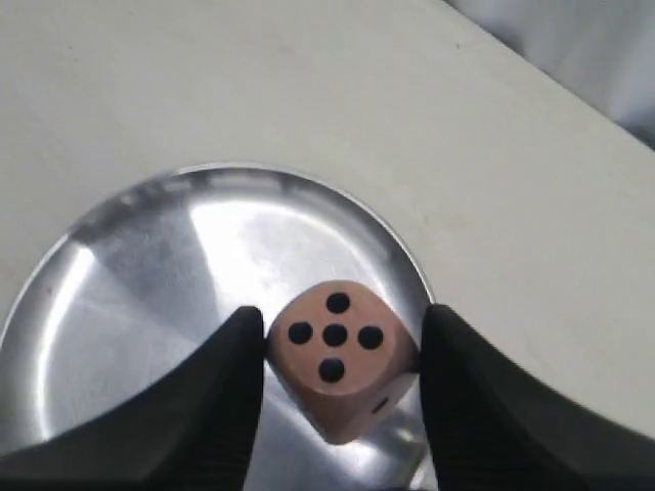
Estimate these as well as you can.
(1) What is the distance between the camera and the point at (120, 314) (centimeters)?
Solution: 30.9 cm.
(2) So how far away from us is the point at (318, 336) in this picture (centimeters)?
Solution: 9.9 cm.
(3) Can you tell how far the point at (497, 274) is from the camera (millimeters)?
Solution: 325 mm.
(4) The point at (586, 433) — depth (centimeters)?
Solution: 6.7 cm.
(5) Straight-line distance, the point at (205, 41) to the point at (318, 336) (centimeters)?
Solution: 33.4 cm.
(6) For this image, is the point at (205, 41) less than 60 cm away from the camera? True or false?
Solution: True.
